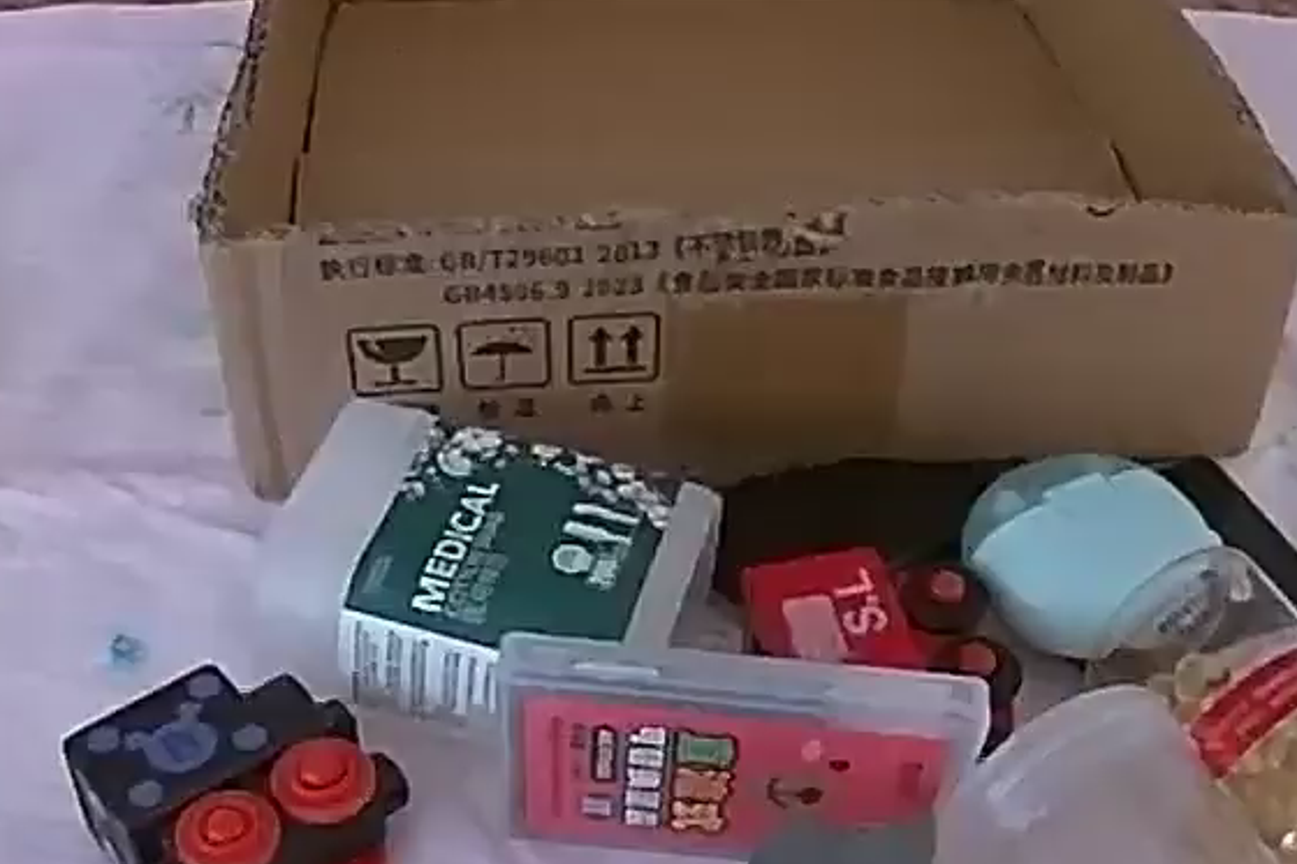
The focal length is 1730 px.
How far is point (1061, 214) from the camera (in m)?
0.346
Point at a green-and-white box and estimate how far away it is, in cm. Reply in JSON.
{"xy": [489, 561], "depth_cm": 33.4}
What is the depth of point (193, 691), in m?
0.336
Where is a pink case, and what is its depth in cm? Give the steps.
Pixel: (721, 747)
Edges: (508, 742), (956, 778)
Size in the image = √((956 − 508)² + (778 − 742)²) = 449 px
Actual size ≈ 8.2 cm
Depth = focal length × actual size ÷ size in the image = 1730 × 8.2 ÷ 449 = 31.6 cm
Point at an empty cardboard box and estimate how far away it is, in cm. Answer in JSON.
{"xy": [756, 225], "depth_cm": 35.1}
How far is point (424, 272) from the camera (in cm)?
36.0
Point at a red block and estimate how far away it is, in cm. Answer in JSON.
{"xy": [821, 612], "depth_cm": 34.0}
